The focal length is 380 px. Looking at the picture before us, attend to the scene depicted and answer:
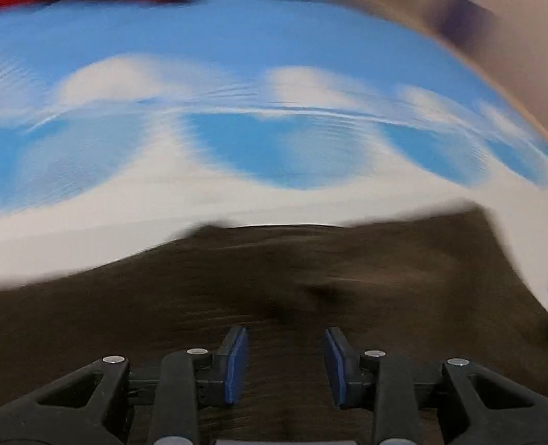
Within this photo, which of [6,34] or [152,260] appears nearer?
[152,260]

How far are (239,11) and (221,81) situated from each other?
420 millimetres

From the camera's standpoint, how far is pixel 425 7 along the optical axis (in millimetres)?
1440

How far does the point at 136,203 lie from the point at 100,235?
0.171ft

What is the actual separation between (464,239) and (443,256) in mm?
45

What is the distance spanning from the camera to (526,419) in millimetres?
56

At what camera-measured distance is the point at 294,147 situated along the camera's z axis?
0.487 metres

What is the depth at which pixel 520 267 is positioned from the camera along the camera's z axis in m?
0.461

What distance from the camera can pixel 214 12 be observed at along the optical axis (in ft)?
2.596

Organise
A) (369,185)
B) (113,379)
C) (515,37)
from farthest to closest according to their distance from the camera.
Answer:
(515,37) > (369,185) > (113,379)

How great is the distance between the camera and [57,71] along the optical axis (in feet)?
1.537

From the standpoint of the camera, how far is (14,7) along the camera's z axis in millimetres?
570

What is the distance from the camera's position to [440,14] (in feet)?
4.212

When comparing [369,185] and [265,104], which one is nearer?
[369,185]

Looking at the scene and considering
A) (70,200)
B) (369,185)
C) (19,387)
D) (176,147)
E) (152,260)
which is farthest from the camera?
(369,185)

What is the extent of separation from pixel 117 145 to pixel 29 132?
11.6cm

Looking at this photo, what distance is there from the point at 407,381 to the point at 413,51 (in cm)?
119.0

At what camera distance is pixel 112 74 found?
1.627 feet

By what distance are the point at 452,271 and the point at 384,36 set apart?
3.249 ft

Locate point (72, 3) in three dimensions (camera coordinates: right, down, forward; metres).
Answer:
(-0.444, -0.484, 0.651)

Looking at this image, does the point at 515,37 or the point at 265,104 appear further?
the point at 515,37

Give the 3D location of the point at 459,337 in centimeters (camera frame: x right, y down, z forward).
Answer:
(15.9, 9.7, 28.9)

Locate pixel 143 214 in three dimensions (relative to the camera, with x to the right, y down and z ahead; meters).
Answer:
(-0.122, -0.009, 0.343)
